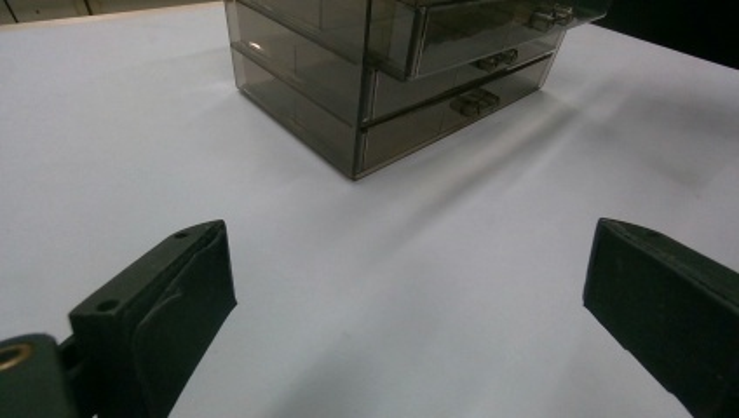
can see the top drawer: yes
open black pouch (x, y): open black pouch not visible
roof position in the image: roof not found
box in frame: yes
